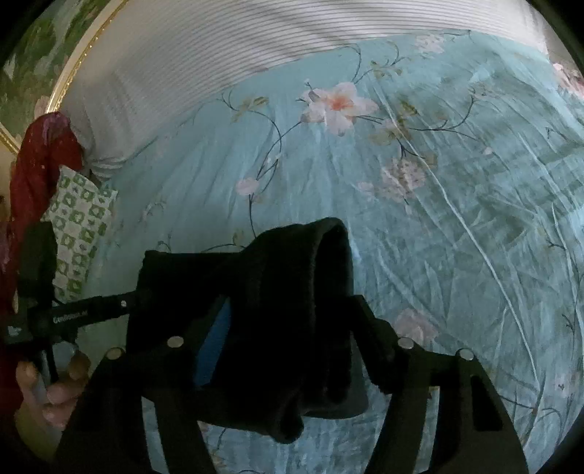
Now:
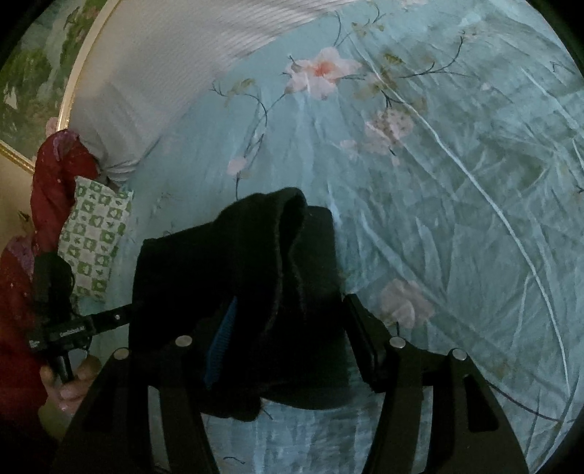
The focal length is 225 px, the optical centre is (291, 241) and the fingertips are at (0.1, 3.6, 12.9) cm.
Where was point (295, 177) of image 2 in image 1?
[314, 210]
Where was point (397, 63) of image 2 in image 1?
[413, 113]
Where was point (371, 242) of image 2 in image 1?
[387, 278]
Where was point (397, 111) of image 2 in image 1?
[411, 163]
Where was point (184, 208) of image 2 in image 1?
[183, 220]
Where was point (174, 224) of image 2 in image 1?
[171, 235]
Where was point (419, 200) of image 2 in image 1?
[427, 247]
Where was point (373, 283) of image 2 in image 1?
[389, 311]
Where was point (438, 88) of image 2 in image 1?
[448, 147]
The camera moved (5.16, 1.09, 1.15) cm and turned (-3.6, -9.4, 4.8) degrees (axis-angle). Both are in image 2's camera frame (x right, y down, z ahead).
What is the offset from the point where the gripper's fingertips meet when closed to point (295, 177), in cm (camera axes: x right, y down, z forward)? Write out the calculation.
Match in image 1: (314, 210)
Lens distortion: small
With the camera's turn undone = (314, 210) rotated by (3.6, 9.4, -4.8) degrees = (349, 191)
Disparity in x = 349 - 295 = 54 px
Pixels from centre = 349 - 291 = 58 px
Depth = (focal length * move right - pixels from centre * move ahead) / disparity = (225 * 5.16 - 58 * 1.15) / 54 = (1161 - 66.7) / 54 = 1094.3 / 54 = 20.3 cm
Right of the camera ≈ 0.4 cm
Down from the camera ≈ -6.0 cm
Offset = (right, down, depth) - fingertips = (0.4, -6.0, 20.3) - (0.1, 3.6, 12.9) = (0.3, -9.6, 7.4) cm
Between the fingers? no
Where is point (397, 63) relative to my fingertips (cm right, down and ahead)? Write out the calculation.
Match in image 1: (413, 113)
Lens distortion: large, but it has little effect on this depth
With the camera's turn undone = (413, 113) rotated by (3.6, 9.4, -4.8) degrees = (459, 64)
Disparity in x = 459 - 397 = 62 px
Pixels from centre = 459 - 291 = 168 px
Depth = (focal length * move right - pixels from centre * move ahead) / disparity = (225 * 5.16 - 168 * 1.15) / 62 = (1161 - 193.2) / 62 = 967.8 / 62 = 15.6 cm
Right of the camera ≈ 11.0 cm
Down from the camera ≈ -18.4 cm
Offset = (right, down, depth) - fingertips = (11.0, -18.4, 15.6) - (0.1, 3.6, 12.9) = (10.9, -22.0, 2.7) cm
Between the fingers? no
